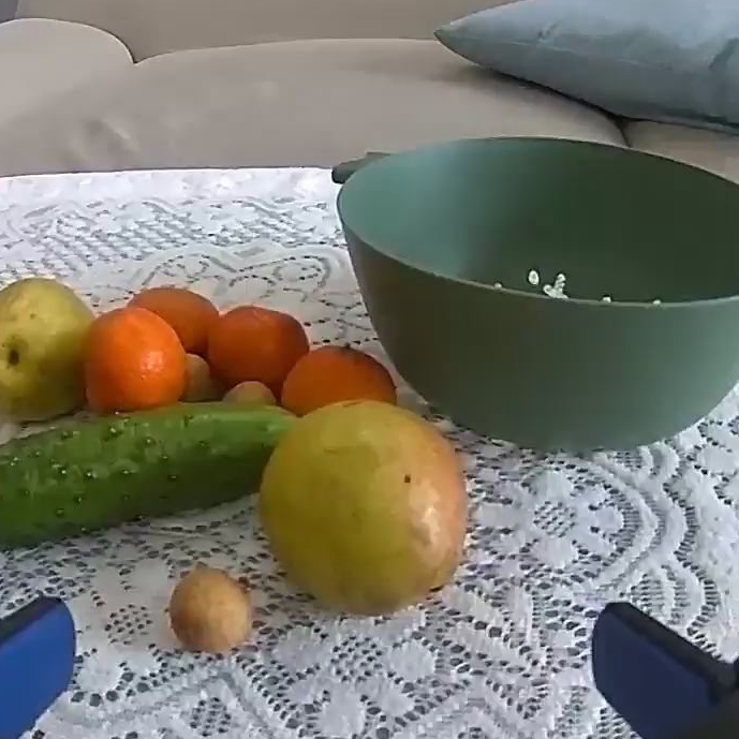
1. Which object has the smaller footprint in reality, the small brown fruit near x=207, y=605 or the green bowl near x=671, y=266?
small brown fruit
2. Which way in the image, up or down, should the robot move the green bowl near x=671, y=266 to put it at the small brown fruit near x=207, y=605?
down
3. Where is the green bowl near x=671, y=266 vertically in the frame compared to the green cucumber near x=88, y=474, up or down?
up
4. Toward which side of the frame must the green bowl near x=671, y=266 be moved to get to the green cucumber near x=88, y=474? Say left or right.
left
